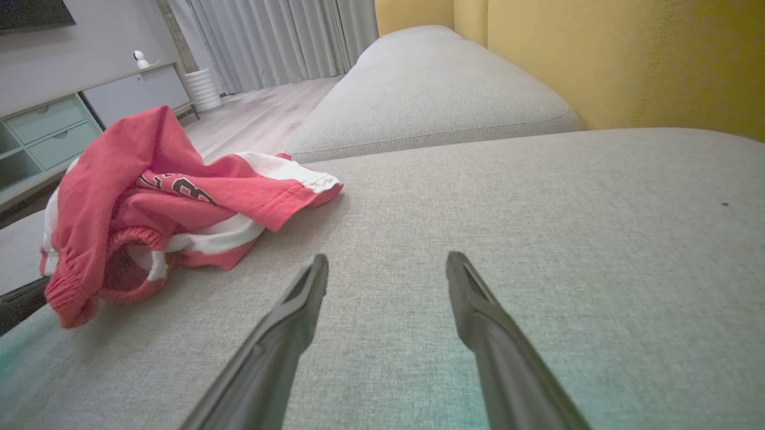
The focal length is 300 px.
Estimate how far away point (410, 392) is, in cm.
12.6
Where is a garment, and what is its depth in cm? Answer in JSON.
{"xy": [162, 203], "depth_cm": 18.2}
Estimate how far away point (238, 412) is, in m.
0.056
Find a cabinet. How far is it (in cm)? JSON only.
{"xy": [54, 132], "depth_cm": 153.8}
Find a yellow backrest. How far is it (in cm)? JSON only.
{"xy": [597, 59], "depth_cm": 46.5}
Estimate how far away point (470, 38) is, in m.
1.507
